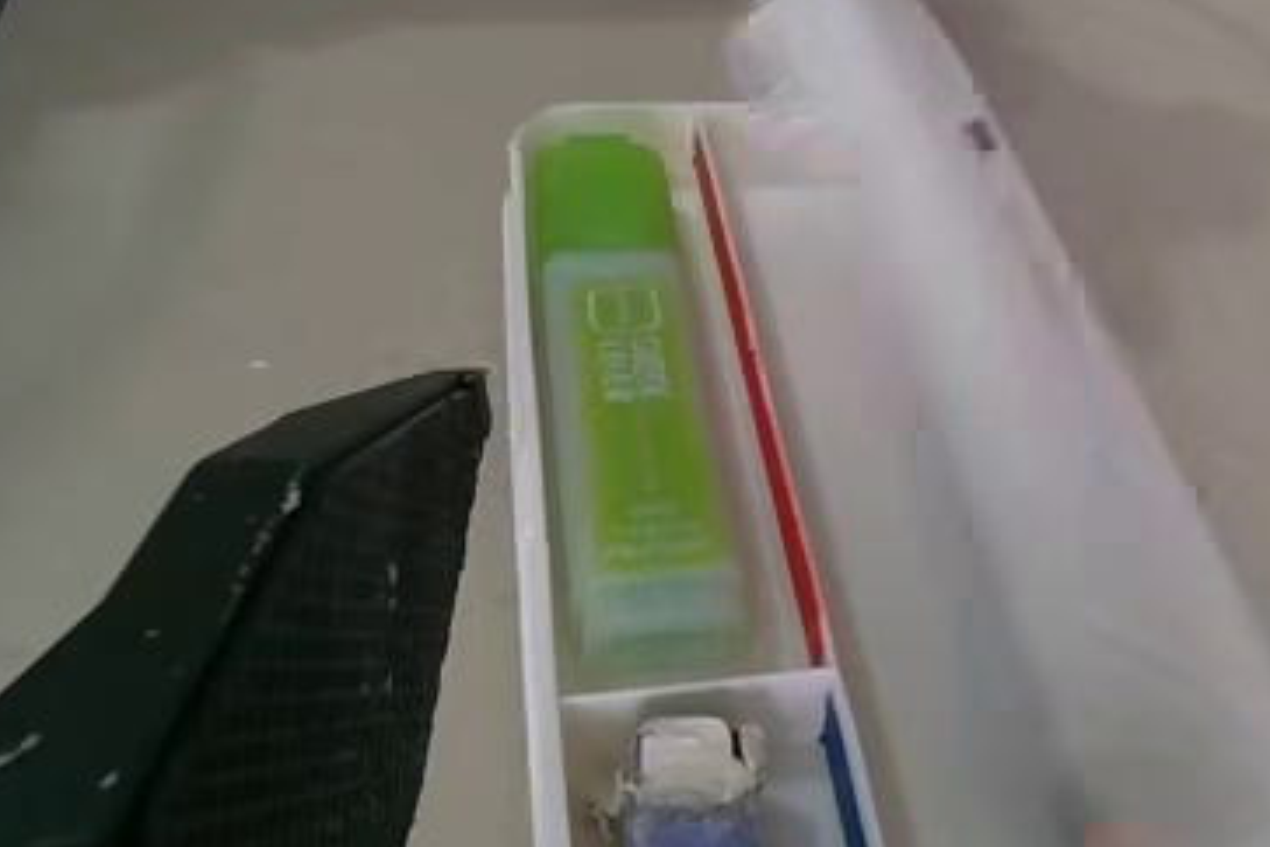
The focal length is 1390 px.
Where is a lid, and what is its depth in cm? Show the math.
Location: (600, 194)
Endpoints: (533, 200), (669, 188)
Size in pixels = √((669 − 533)² + (200 − 188)²) = 137 px
Physical size ≈ 2.6 cm
Distance = focal length × physical size / size in pixels = 1390 × 2.6 / 137 = 26.4 cm
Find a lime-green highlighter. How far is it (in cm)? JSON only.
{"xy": [655, 582], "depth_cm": 20.0}
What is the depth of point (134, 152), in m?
0.284
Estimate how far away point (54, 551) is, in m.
0.206
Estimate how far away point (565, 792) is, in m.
0.178
